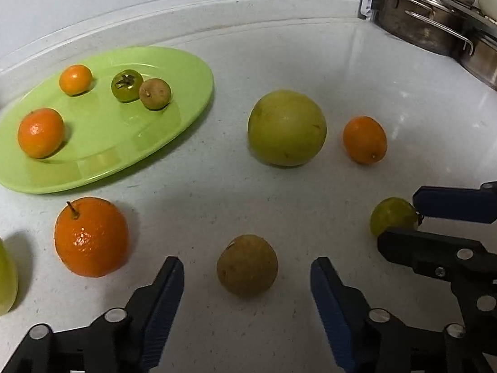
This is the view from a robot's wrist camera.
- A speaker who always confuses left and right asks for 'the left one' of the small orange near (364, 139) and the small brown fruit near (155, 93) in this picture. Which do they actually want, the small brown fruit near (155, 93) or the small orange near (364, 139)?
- the small orange
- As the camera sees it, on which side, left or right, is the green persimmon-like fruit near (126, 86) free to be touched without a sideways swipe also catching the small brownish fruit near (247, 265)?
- left
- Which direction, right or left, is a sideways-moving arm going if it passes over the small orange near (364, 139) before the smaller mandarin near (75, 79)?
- left
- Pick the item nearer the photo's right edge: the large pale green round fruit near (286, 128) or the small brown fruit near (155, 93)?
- the large pale green round fruit
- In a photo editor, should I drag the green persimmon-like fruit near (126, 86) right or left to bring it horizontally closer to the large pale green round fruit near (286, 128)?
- right
